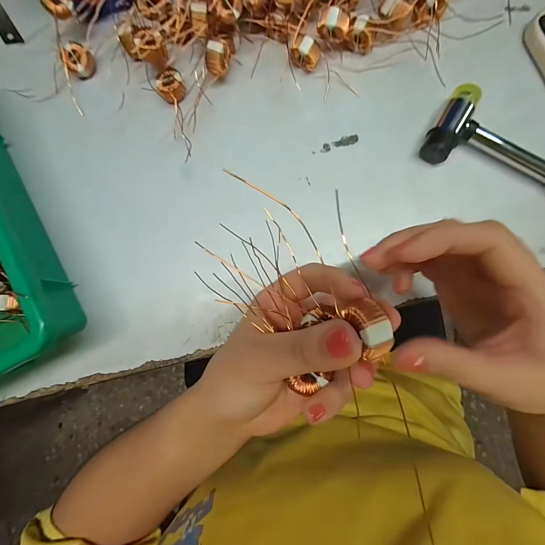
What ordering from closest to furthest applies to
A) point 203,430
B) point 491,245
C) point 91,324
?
point 491,245
point 203,430
point 91,324

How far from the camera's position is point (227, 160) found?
25.1 cm

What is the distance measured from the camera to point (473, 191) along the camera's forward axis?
234 millimetres

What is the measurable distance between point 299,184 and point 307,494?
0.770ft

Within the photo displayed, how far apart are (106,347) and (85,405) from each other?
944 mm

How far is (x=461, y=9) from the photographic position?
0.25 m

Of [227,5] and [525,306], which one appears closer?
[525,306]

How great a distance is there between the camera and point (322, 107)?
0.811 ft

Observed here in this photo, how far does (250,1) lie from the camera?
224 mm

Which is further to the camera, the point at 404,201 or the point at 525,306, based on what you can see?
the point at 404,201

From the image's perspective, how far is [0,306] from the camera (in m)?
0.22

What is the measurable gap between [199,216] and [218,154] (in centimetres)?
5.8

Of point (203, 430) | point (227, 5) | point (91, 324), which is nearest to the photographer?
point (203, 430)

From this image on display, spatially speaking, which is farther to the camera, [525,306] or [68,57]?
[68,57]

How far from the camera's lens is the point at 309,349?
0.400 feet

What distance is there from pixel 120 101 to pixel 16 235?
148mm

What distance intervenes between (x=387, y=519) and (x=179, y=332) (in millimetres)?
192

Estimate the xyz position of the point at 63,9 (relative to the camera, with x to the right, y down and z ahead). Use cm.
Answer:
(-17.4, -21.8, 23.2)

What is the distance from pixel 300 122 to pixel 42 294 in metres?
0.24

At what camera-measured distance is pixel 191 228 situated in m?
0.25

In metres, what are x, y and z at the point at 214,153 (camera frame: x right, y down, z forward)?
(-0.052, -0.107, 0.251)

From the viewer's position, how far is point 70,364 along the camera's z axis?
0.797 feet

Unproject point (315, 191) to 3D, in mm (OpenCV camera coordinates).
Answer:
(37, -70, 242)
